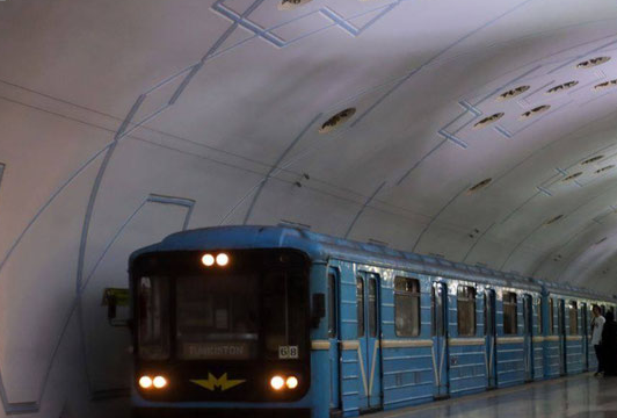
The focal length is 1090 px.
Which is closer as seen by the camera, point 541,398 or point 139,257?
point 139,257

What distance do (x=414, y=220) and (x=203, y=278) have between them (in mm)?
17757

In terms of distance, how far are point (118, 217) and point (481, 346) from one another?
25.6ft

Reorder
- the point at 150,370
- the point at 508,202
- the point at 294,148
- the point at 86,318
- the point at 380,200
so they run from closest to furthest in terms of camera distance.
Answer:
1. the point at 150,370
2. the point at 86,318
3. the point at 294,148
4. the point at 380,200
5. the point at 508,202

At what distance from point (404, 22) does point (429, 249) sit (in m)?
15.9

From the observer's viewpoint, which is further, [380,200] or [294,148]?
[380,200]

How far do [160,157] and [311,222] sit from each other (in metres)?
7.66

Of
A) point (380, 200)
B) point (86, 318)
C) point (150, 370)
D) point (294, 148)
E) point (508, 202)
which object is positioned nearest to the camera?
point (150, 370)

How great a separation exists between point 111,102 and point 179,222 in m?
4.41

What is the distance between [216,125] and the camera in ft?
59.0

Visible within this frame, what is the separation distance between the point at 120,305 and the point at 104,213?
2024 mm

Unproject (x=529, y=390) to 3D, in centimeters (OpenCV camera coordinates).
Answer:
(428, 352, 2125)

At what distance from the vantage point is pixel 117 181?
1676cm

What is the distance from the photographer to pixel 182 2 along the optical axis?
46.6 ft

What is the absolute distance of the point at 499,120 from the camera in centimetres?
2614

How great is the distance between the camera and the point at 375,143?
23.3 meters

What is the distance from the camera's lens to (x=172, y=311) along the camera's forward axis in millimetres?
13076

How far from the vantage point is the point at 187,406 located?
1279 centimetres

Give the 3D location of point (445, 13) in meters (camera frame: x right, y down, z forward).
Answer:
(2.24, -3.19, 18.08)

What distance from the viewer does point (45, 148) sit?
14.7 m

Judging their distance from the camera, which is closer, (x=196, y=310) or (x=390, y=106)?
(x=196, y=310)

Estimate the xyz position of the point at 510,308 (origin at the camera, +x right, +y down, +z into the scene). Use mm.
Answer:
(4364, 2144, 23731)

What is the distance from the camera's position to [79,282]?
54.8ft
